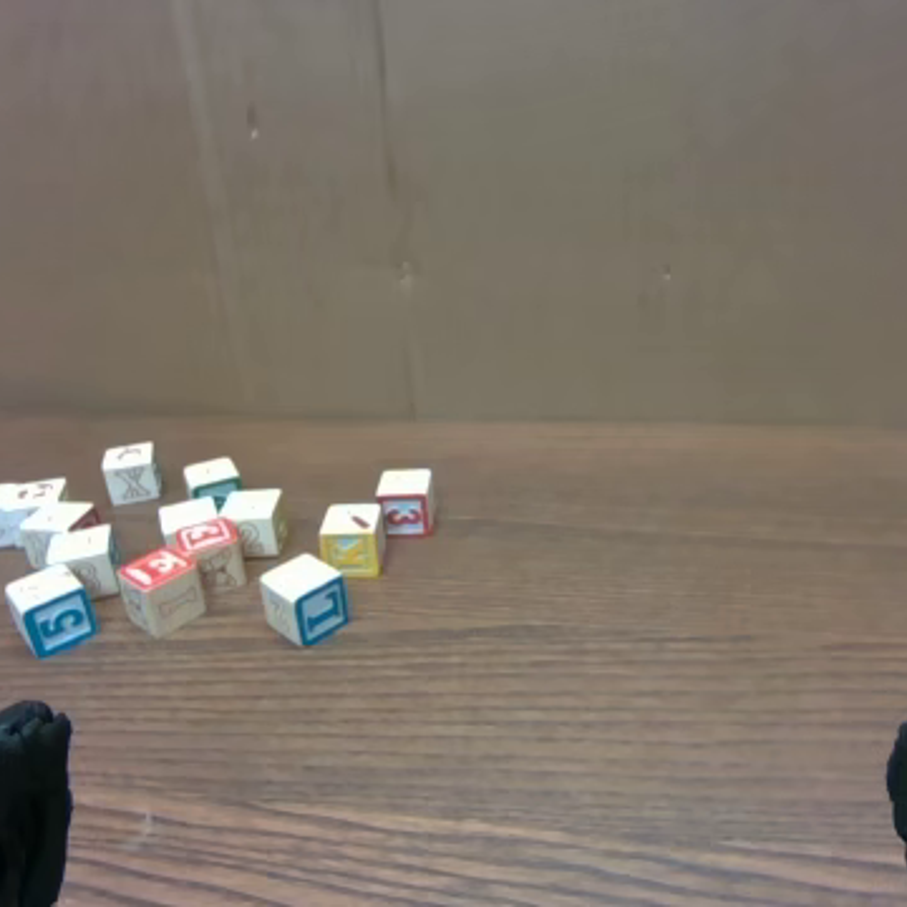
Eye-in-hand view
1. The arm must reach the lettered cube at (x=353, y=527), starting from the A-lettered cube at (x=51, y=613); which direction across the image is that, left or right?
right
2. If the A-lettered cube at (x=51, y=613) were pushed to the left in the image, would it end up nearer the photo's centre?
no
